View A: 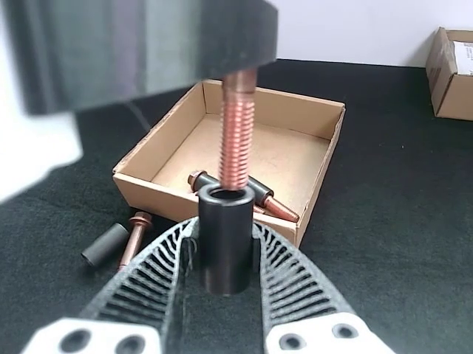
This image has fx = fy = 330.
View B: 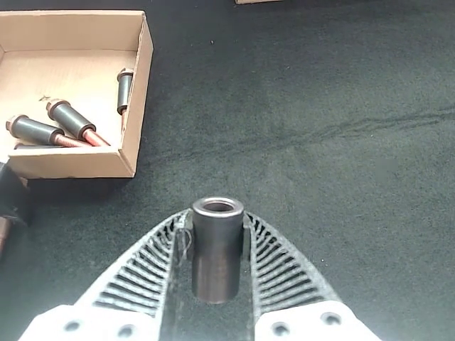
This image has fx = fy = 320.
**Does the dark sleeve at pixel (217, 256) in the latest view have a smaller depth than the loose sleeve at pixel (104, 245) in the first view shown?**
yes

